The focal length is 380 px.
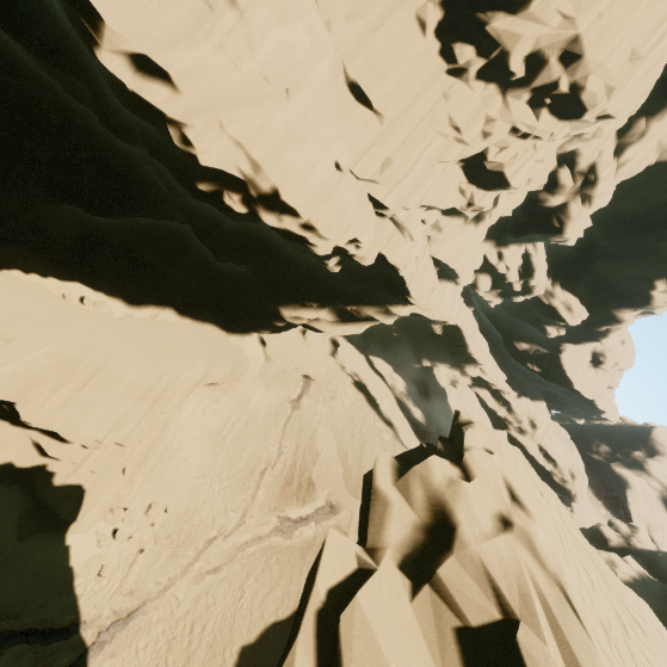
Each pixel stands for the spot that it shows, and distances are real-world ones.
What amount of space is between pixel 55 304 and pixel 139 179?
978cm

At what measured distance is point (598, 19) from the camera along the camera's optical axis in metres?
13.5

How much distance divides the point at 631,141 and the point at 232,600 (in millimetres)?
35301

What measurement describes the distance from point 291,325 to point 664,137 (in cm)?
2990

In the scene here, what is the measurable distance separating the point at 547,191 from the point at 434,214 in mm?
10211

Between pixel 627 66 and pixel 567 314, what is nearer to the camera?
pixel 627 66

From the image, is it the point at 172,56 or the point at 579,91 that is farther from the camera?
the point at 579,91

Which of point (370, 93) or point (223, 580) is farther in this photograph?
point (223, 580)

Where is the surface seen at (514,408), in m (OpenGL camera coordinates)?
(22.42, -9.25, -46.59)

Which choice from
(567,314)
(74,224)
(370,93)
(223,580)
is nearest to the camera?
(370,93)

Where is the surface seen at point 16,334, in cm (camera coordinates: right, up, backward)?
(-1335, -5, -1639)

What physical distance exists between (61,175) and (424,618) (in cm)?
1555

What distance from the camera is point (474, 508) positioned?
20.2 feet

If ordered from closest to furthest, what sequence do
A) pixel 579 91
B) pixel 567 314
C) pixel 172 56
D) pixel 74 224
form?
pixel 172 56 < pixel 579 91 < pixel 74 224 < pixel 567 314

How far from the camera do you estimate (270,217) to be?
9.42m

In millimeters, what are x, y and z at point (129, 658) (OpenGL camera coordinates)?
(-8244, -13157, -15736)

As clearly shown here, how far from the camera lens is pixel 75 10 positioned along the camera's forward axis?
5106mm

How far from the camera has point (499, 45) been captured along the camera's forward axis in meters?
13.4

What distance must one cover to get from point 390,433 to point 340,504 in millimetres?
9996

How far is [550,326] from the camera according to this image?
43885 mm

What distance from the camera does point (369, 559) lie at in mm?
5193

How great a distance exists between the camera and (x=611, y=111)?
16053mm

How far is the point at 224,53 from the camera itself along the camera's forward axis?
6985mm
